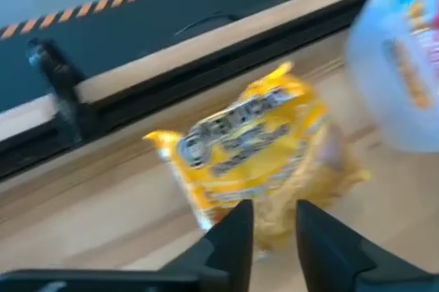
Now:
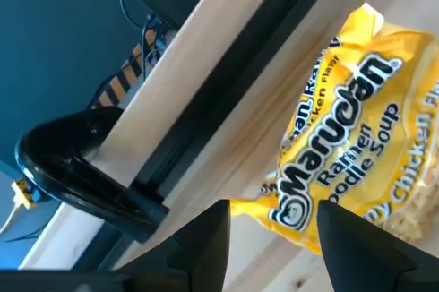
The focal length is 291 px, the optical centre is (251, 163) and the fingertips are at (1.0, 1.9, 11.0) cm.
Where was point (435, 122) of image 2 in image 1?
[309, 147]
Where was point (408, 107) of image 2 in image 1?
[294, 131]
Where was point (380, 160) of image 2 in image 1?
[266, 150]
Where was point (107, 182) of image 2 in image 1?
[73, 92]
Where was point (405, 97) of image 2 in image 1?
[292, 123]
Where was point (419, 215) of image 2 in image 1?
[284, 208]
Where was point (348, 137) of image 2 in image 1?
[252, 120]
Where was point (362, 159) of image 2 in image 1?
[256, 144]
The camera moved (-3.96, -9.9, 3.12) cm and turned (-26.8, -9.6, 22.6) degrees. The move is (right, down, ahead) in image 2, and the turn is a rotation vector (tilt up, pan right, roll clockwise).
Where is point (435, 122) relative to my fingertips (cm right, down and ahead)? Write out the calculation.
In image 1: (309, 147)
Lens distortion: small
Without the rotation = (309, 147) rotated by (26.8, 9.6, -22.6) degrees = (332, -45)
Disparity in y = -45 - 122 = -167 px
Pixels from centre = -45 - 163 = -208 px
Depth = (focal length * move down - pixels from centre * move ahead) / disparity = (291 * (-9.9) - (-208) * 3.12) / (-167) = (-2880.9 - (-648.96)) / (-167) = -2231.94 / (-167) = 13.4 cm
Right of the camera = (x - centre x) * depth / focal length = (435 - 251) * 13.4 / 291 = 8.5 cm
Down from the camera = (y - centre y) * depth / focal length = (122 - 163) * 13.4 / 291 = -1.9 cm
From the fingertips = (right, down, depth) - fingertips = (8.5, -1.9, 13.4) - (1.0, 1.9, 11.0) = (7.5, -3.8, 2.4) cm
Between the fingers? no
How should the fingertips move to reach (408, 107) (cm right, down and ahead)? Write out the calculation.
In image 1: (294, 131)
Lens distortion: small
Without the rotation = (294, 131) rotated by (26.8, 9.6, -22.6) degrees = (308, -58)
Disparity in y = -58 - 107 = -165 px
Pixels from centre = -58 - 163 = -221 px
Depth = (focal length * move down - pixels from centre * move ahead) / disparity = (291 * (-9.9) - (-221) * 3.12) / (-165) = (-2880.9 - (-689.52)) / (-165) = -2191.38 / (-165) = 13.3 cm
Right of the camera = (x - centre x) * depth / focal length = (408 - 251) * 13.3 / 291 = 7.2 cm
Down from the camera = (y - centre y) * depth / focal length = (107 - 163) * 13.3 / 291 = -2.6 cm
From the fingertips = (right, down, depth) - fingertips = (7.2, -2.6, 13.3) - (1.0, 1.9, 11.0) = (6.2, -4.5, 2.3) cm
Between the fingers? no
